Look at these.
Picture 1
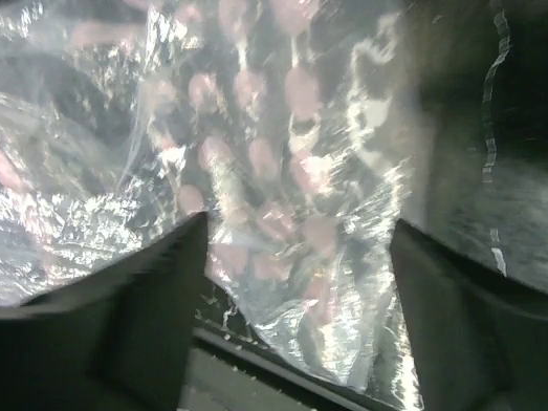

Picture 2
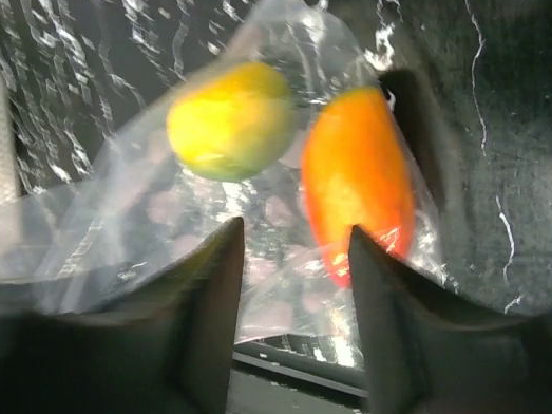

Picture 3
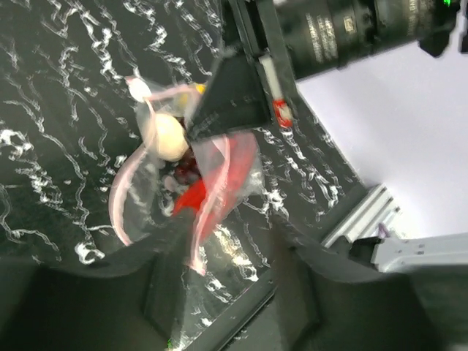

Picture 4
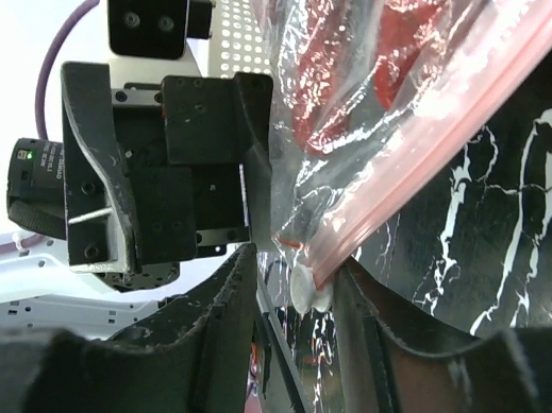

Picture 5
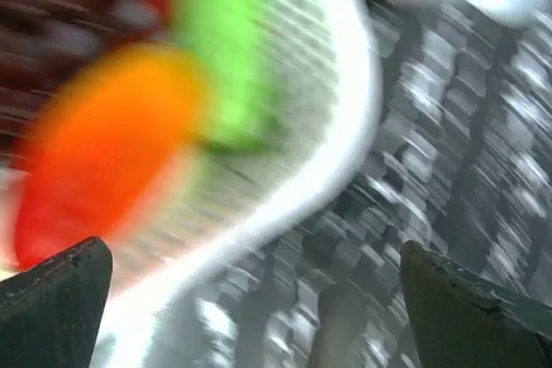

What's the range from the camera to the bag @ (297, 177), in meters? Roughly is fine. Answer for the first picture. roughly 0.24 m
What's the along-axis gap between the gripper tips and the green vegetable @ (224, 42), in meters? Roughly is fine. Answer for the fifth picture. roughly 0.12 m
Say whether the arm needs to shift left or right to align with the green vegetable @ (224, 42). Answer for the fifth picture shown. left
